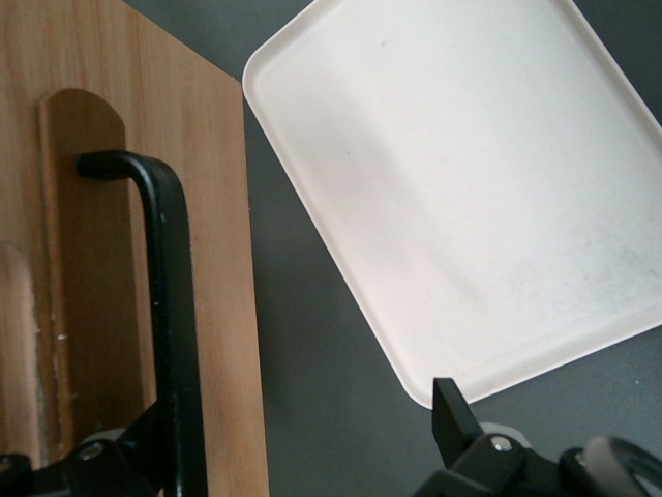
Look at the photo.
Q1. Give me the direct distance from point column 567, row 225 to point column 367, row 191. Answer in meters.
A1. ~0.169 m.

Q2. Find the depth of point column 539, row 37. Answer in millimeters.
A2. ~316 mm.

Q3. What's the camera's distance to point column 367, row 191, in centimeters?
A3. ~37.0 cm.

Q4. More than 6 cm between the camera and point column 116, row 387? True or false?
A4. True.

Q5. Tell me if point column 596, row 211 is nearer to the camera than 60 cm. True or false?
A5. True.

